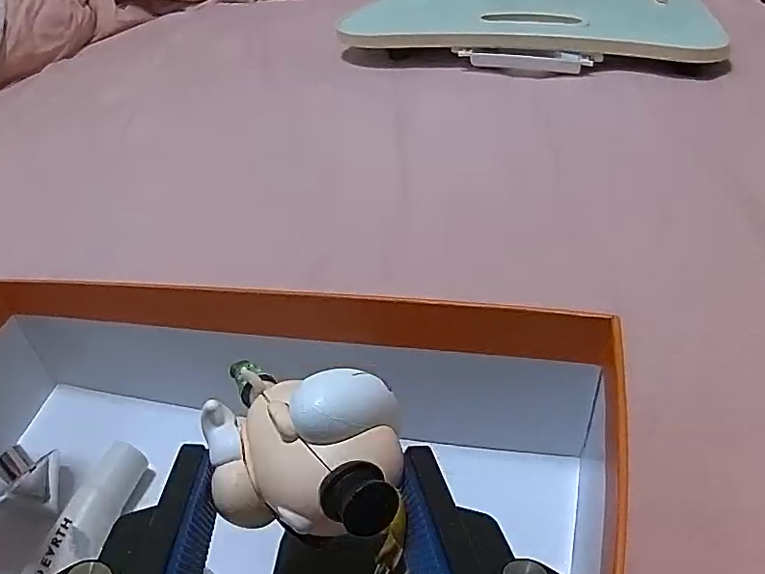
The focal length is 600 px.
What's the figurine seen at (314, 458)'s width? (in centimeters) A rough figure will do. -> Somewhere near 4cm.
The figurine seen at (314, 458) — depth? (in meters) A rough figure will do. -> 0.10m or so.
